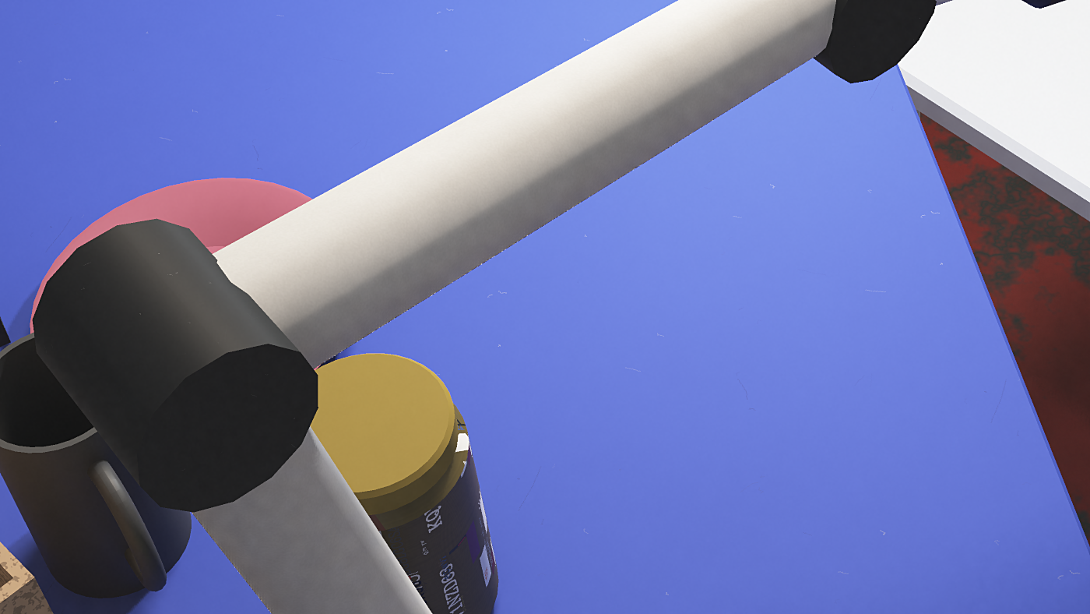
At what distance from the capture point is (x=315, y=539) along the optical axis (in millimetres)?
595

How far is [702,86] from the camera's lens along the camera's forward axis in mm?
678

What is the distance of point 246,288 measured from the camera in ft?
1.791

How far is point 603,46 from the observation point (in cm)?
67.2

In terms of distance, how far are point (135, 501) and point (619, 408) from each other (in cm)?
22.9

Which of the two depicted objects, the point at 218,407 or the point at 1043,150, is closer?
the point at 218,407

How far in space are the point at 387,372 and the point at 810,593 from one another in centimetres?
21.2

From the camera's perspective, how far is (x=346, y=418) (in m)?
0.835

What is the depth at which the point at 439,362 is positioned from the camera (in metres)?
1.014

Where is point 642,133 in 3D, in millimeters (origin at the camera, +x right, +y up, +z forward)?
(31, 54, 657)

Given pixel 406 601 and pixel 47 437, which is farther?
pixel 47 437

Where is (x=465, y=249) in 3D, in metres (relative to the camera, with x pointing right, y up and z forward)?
(-0.023, 0.016, 0.600)

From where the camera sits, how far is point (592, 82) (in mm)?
649

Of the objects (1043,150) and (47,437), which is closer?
(47,437)

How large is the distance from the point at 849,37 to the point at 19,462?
0.386 meters

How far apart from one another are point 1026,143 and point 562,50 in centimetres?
48.4

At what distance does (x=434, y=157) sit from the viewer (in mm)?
604
